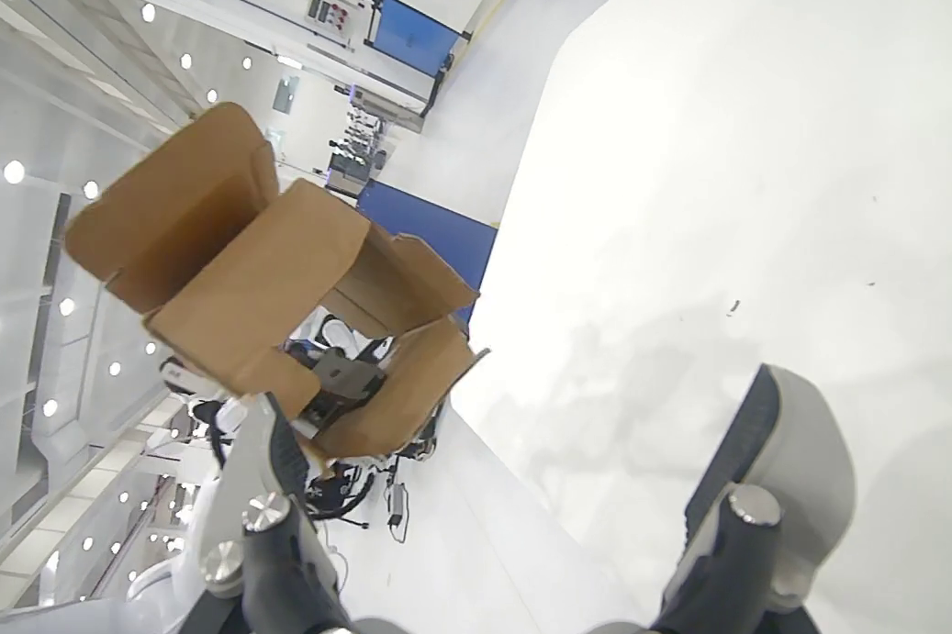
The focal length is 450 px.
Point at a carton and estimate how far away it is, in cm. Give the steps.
Position in the image: (221, 264)
Endpoints: (211, 376), (340, 200)
Size in pixels = sqrt((340 - 211)^2 + (376 - 200)^2) = 218 px
True size ≈ 8.2 cm
Depth = focal length * true size / size in pixels = 450 * 8.2 / 218 = 16.9 cm
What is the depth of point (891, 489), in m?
0.188
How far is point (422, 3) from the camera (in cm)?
443.4
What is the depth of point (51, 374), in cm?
485.3
